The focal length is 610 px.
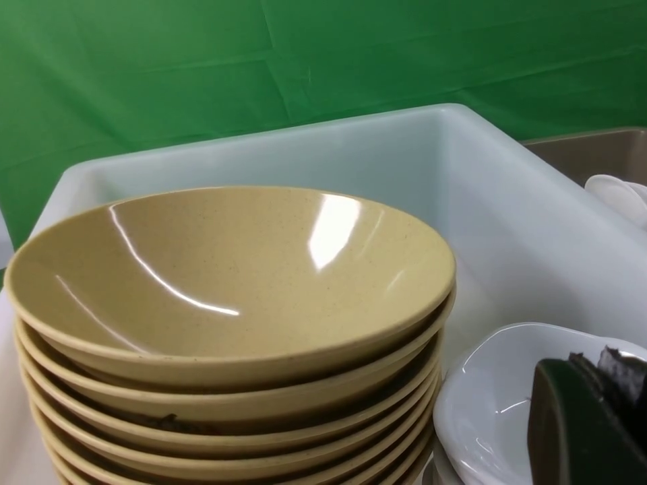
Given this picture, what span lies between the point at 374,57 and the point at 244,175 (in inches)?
7.22

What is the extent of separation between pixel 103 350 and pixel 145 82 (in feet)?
1.511

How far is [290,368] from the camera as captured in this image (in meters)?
0.234

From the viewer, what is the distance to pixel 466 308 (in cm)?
55.1

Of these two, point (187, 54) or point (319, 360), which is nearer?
point (319, 360)

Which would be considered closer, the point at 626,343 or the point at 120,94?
the point at 626,343

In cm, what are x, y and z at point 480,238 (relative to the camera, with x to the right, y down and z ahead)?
(14.6, -0.4, 55.9)

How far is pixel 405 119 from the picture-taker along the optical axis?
0.612m

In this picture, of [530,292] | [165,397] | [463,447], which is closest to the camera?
[165,397]

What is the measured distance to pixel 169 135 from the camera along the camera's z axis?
0.662m

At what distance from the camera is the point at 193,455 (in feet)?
0.796

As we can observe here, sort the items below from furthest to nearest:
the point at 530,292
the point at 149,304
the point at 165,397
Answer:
the point at 530,292 > the point at 149,304 > the point at 165,397

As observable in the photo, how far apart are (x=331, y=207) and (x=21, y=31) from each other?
1.309ft

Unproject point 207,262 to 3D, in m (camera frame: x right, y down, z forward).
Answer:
(-0.076, 0.013, 0.405)

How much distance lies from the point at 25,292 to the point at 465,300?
385mm

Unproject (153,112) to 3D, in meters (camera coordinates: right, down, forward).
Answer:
(-0.177, -0.136, 0.649)

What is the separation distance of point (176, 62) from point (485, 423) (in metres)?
0.483

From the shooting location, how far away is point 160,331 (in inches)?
14.69

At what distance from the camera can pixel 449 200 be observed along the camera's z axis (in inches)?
24.71

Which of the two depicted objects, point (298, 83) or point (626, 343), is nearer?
point (626, 343)

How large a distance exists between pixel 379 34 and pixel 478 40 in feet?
0.348

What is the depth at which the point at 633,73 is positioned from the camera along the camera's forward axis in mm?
674

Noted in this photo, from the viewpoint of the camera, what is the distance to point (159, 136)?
0.661 meters
